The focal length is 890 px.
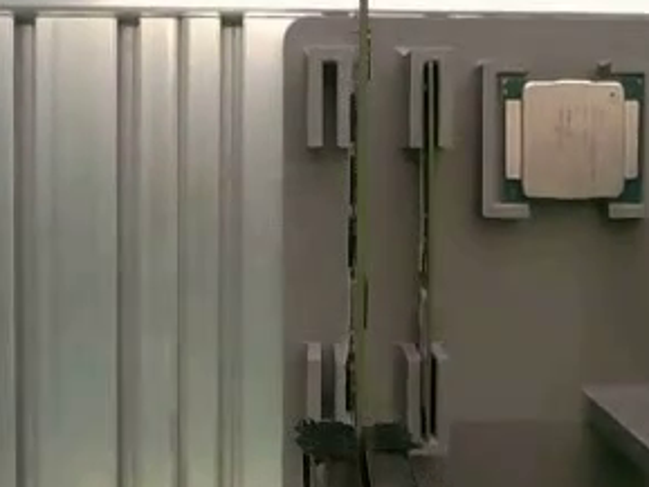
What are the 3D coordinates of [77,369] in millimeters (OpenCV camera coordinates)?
(-96, 48, 347)

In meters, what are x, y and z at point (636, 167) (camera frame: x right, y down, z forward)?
(0.116, -0.029, 0.327)

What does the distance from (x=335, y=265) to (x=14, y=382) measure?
5.23 inches

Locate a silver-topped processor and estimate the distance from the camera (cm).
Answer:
[573,138], 32.3 cm

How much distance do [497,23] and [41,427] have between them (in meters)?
0.235

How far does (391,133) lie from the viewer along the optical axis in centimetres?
33.4

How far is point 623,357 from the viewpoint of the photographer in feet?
1.135

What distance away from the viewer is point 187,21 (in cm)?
33.5

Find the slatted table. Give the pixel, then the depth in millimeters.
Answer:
[97,299], 344 millimeters

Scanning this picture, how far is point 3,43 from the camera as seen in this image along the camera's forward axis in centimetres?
33.2

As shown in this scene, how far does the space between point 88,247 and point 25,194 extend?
3.2 cm

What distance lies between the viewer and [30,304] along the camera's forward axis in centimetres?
34.4

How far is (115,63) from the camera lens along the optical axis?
336mm

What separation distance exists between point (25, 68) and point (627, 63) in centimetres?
22.8

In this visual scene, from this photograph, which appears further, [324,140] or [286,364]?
[286,364]

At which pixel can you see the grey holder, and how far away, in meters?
[546,344], 0.344 meters

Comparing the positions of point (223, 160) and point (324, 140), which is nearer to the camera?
point (324, 140)

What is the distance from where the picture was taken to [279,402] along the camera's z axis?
0.348 metres

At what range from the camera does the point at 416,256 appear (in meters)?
0.338

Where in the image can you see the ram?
(362,254)
